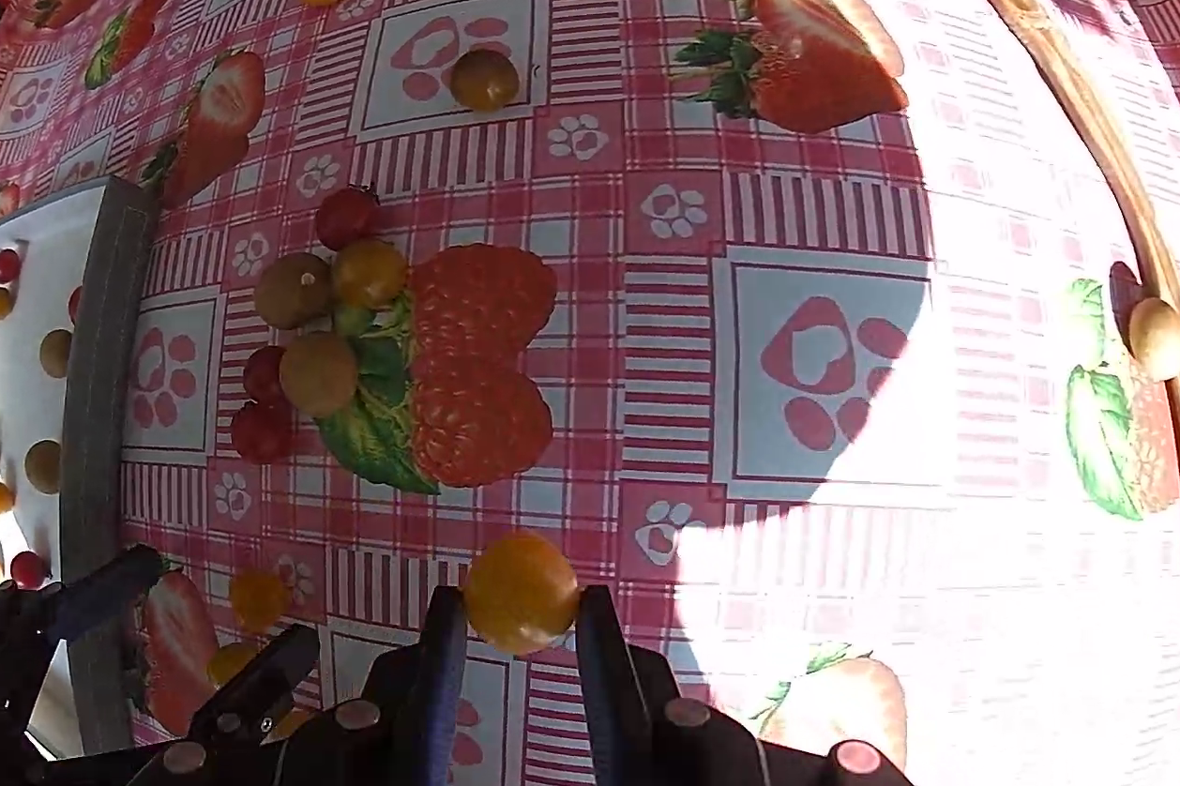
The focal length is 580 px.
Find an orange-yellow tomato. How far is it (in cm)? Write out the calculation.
Position in the image: (521, 590)
Opposite edges: (490, 544), (549, 645)
Size in pixels = √((549 − 490)² + (645 − 544)²) = 117 px
Real size ≈ 2.3 cm
Distance from the camera = focal length × real size / size in pixels = 580 × 2.3 / 117 = 11.4 cm
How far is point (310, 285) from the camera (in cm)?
16.8
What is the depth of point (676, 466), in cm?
15.5
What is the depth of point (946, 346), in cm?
13.2
